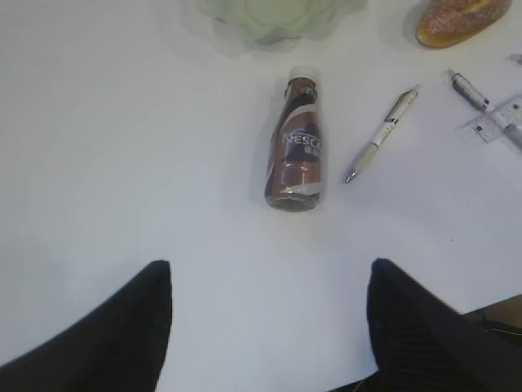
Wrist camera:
1. 7 cm of clearance, enough for the coffee at (298, 143)?
Yes
2. How long would the coffee at (298, 143) be if I held it up to a ruler in centimeters? Round it. Just the number.
17
3. What's the camera depth reading for the coffee at (298, 143) in centimeters? Round it. Just the number.
41
